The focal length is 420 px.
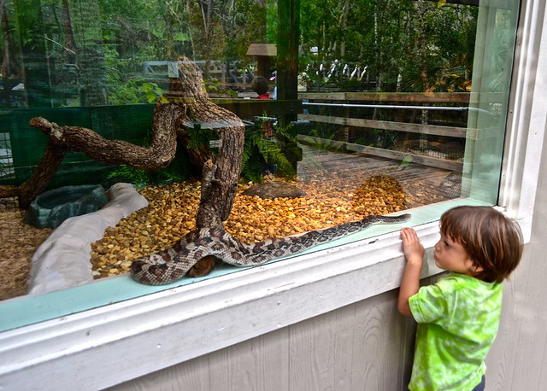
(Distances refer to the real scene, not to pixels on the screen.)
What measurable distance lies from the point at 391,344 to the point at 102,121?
6.12ft

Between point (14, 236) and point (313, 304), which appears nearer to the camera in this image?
point (313, 304)

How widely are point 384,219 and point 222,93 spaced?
1.14 m

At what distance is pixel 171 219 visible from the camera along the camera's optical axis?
203 centimetres

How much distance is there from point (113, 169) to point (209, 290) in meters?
1.38

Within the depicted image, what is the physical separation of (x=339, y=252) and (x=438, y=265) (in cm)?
38

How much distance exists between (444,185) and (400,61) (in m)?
0.77

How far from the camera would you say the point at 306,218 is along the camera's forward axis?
215 cm

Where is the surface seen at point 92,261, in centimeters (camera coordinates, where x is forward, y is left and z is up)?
(150, 64, -23)

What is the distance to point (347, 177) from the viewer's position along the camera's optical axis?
2844 millimetres

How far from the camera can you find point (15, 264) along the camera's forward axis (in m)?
1.46

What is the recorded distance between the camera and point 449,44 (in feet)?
7.08

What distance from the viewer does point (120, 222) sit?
205 centimetres

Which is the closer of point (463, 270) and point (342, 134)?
point (463, 270)

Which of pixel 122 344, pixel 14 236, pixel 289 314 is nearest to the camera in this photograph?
pixel 122 344

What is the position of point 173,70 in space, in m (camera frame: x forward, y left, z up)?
(2.23, 0.52, 0.66)

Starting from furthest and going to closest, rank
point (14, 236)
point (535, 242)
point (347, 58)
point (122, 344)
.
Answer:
point (347, 58)
point (535, 242)
point (14, 236)
point (122, 344)

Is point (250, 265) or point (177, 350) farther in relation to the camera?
point (250, 265)

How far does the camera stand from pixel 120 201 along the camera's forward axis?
2.15 m

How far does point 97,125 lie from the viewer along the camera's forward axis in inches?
91.0

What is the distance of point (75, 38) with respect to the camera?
6.75 ft

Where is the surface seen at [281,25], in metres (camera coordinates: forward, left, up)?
(2.87, -0.06, 1.16)

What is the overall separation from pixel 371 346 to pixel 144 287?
88cm
